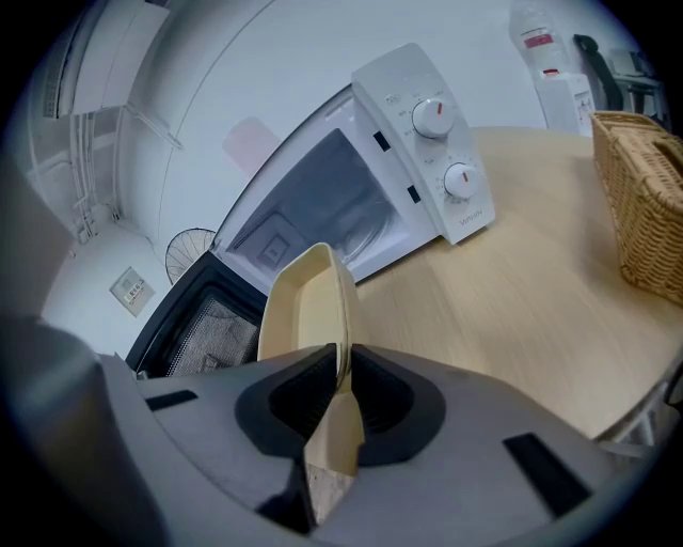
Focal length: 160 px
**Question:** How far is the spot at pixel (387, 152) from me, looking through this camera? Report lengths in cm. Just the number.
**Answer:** 17.9

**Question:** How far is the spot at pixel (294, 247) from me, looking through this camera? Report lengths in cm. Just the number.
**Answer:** 52.8

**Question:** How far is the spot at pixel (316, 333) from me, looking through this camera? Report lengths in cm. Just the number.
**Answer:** 17.8

